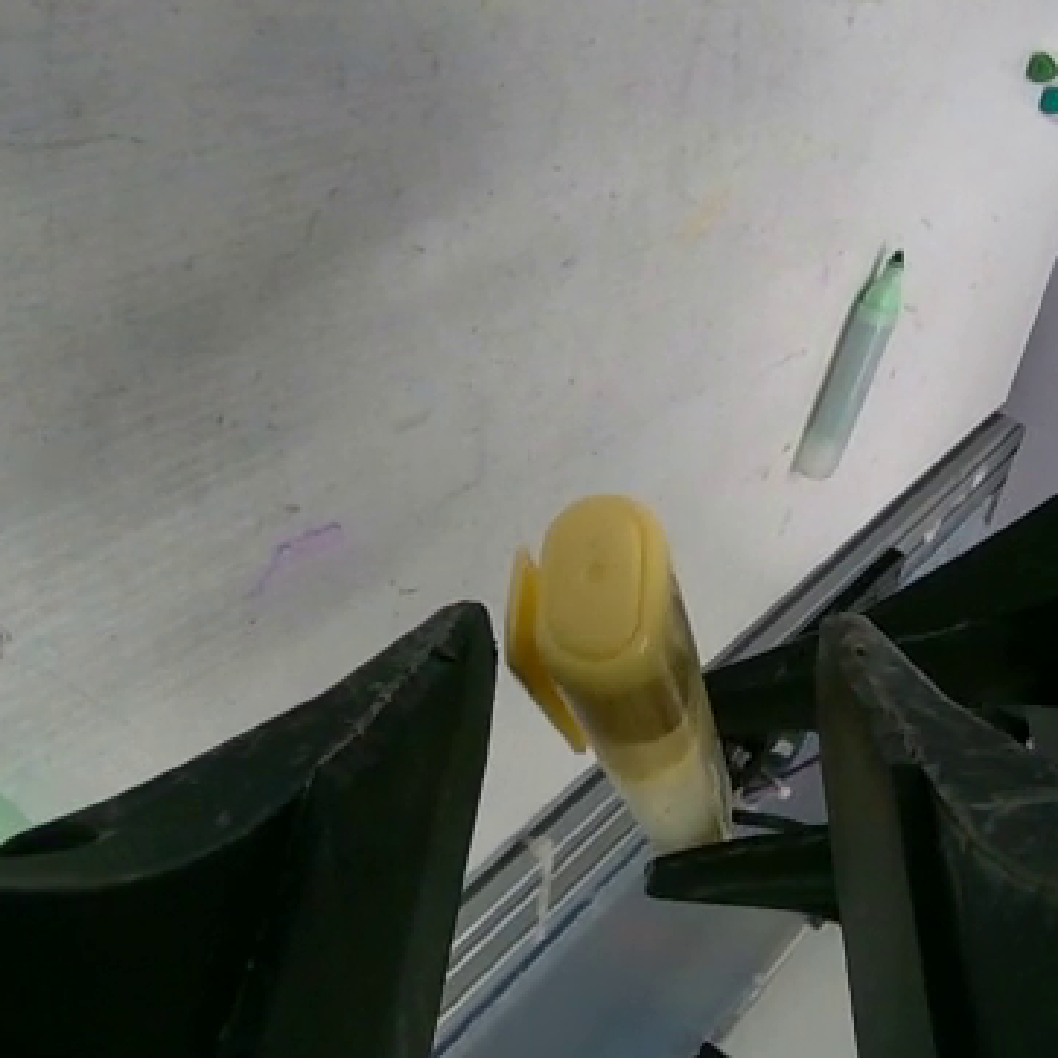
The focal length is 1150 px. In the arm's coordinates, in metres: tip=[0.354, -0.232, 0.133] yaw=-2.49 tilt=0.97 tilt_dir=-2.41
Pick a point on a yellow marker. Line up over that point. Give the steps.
Yellow marker: pixel (601, 642)
Where the gripper would land: (102, 324)
Offset right in the picture ≈ -0.015 m, ignoring height (the point only appears right of the landing spot because of the viewpoint)
Offset up in the picture ≈ 0.019 m, ignoring height (the point only appears below the landing spot because of the viewpoint)
Picture right, in the arm's axes = (cos(yaw), sin(yaw)) = (cos(-2.49), sin(-2.49)) = (-0.795, -0.606)
Picture up, in the arm's axes = (-sin(yaw), cos(yaw)) = (0.606, -0.795)
Move = offset right × picture right + offset up × picture up = -0.015 × (-0.795, -0.606) + 0.019 × (0.606, -0.795) = (0.023, -0.006) m
Target = tip + move = (0.354, -0.232) + (0.023, -0.006) = (0.377, -0.238) m
Length of the move = √(0.023² + (-0.006)²) = 0.024 m
Lined up before the move (within 0.02 m)? 0.024 ≥ 0.02, so no
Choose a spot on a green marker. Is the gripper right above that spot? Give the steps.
Green marker: pixel (878, 304)
Where the gripper would land: (102, 324)
Offset right in the picture ≈ 0.289 m
Offset up in the picture ≈ -0.167 m
Picture right, in the arm's axes = (cos(yaw), sin(yaw)) = (cos(-2.49), sin(-2.49)) = (-0.795, -0.606)
Picture up, in the arm's axes = (-sin(yaw), cos(yaw)) = (0.606, -0.795)
Move = offset right × picture right + offset up × picture up = 0.289 × (-0.795, -0.606) + (-0.167) × (0.606, -0.795) = (-0.331, -0.042) m
Target = tip + move = (0.354, -0.232) + (-0.331, -0.042) = (0.023, -0.274) m
Length of the move = √((-0.331)² + (-0.042)²) = 0.334 m
Lined up (within 0.02 m)? 0.334 ≥ 0.02, so no
